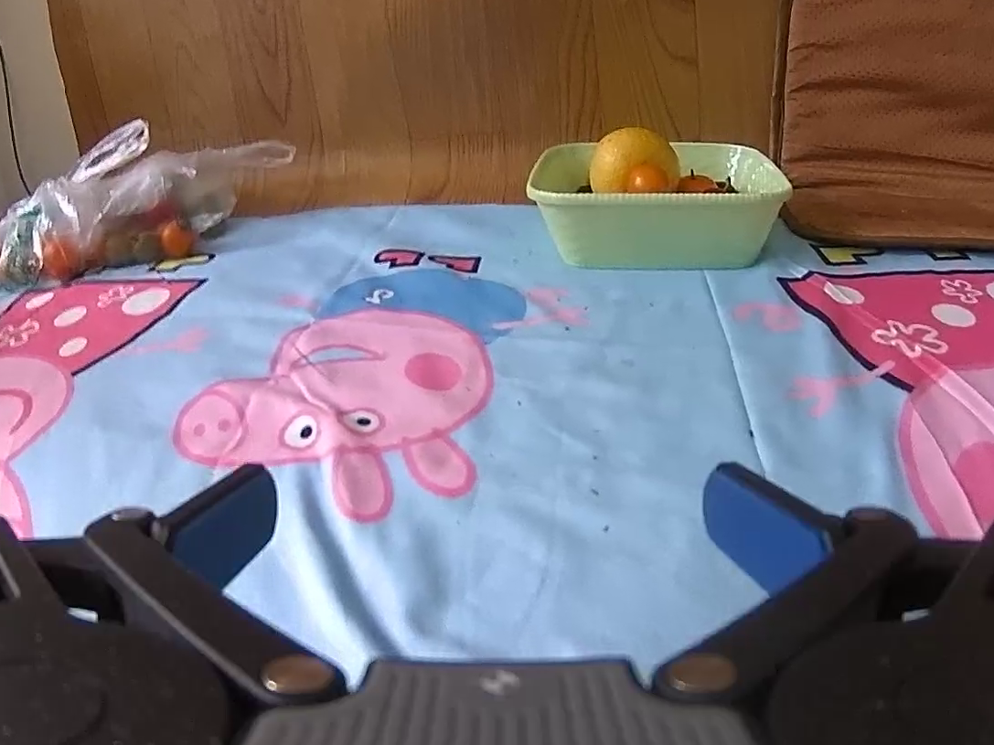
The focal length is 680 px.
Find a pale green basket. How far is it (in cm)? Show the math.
Location: (672, 230)
Endpoints: (539, 206), (782, 206)
Span in pixels = 782 - 539 = 243 px
Physical span ≈ 15.1 cm
Distance from the camera = focal length * physical span / span in pixels = 680 * 15.1 / 243 = 42.3 cm
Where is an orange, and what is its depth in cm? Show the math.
Location: (621, 152)
Endpoints: (591, 162), (676, 157)
Span in pixels = sqrt((676 - 591)^2 + (162 - 157)^2) = 85 px
Physical span ≈ 6.0 cm
Distance from the camera = focal length * physical span / span in pixels = 680 * 6.0 / 85 = 48.0 cm
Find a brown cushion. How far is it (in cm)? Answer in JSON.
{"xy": [941, 94], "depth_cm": 48.7}
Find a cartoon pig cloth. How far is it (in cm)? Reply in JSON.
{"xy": [357, 387], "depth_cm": 32.9}
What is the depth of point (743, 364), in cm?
31.7
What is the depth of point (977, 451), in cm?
23.5
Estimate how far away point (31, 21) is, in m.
0.59
